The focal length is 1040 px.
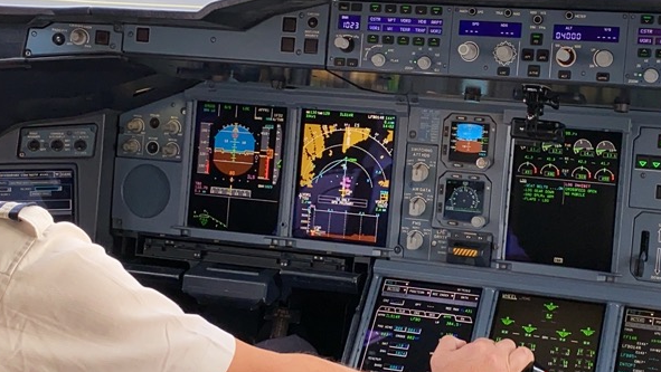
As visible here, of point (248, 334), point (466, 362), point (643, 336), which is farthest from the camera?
point (248, 334)

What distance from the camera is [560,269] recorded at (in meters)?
3.06

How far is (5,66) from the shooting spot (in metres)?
3.11

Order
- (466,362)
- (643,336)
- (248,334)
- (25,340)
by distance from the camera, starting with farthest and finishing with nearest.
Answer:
(248,334), (643,336), (466,362), (25,340)

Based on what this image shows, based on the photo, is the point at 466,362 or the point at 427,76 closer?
the point at 466,362

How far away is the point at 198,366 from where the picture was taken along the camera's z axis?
1303 mm

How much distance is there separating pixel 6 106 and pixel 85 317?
2.19 metres

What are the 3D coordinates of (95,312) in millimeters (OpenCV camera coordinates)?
(-270, 146, 1250)

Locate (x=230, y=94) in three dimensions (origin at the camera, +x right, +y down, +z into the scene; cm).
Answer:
(-32, -30, 341)

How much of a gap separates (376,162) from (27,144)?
112 cm

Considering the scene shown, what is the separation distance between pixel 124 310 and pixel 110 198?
2.32 metres

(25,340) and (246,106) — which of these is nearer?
(25,340)

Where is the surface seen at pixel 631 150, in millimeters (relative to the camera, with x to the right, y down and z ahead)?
(885, -105, 3001)

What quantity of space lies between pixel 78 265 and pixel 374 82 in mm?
1958

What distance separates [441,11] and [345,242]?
802 millimetres

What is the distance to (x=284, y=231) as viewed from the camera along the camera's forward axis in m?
3.33

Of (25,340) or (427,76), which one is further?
(427,76)

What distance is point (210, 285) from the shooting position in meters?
3.33

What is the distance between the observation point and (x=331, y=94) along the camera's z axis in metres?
3.28

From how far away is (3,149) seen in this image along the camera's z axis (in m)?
3.44

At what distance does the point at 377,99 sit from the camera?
3244 mm

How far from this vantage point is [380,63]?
298cm

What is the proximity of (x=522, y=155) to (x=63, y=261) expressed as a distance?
81.1 inches
